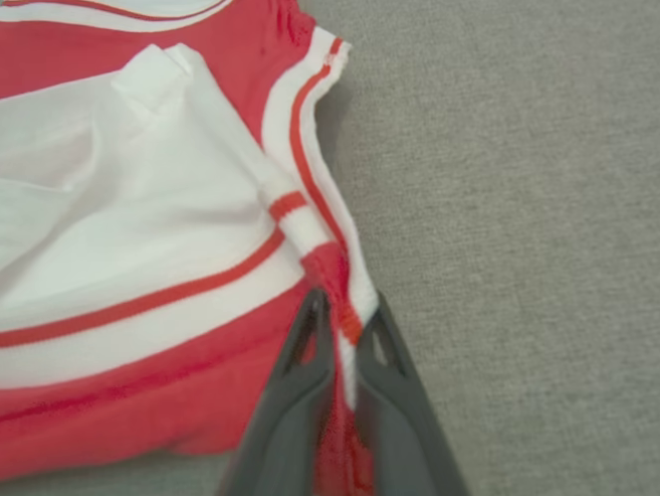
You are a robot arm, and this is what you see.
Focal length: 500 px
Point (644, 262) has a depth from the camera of 15.2 centimeters.
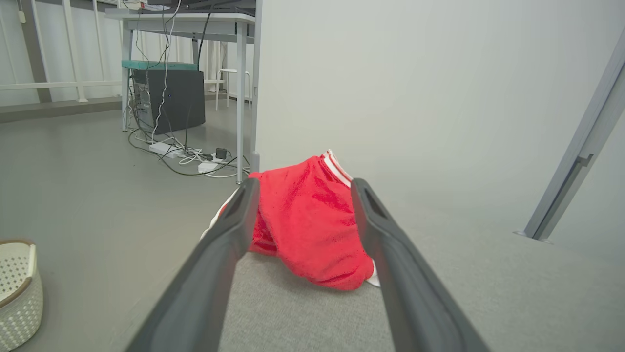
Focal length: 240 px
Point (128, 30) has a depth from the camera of 125.7 centimeters.
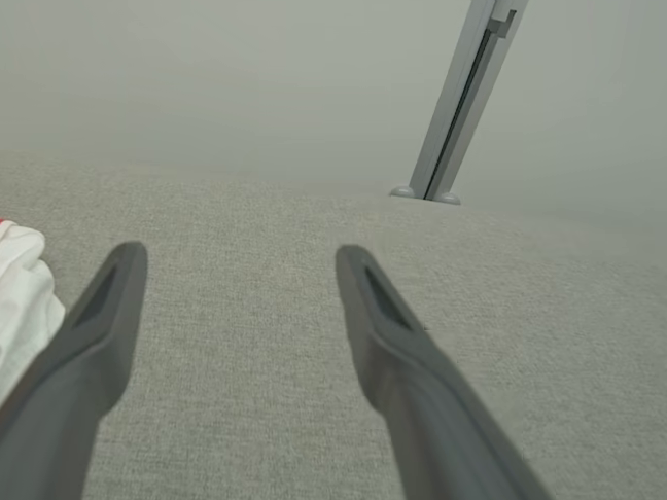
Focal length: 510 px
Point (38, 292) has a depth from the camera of 21.2 centimeters.
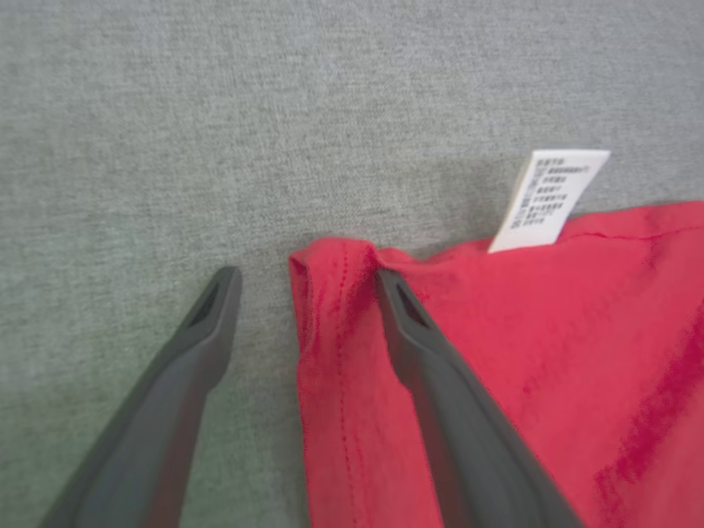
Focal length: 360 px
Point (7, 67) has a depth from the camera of 8.6 centimeters.
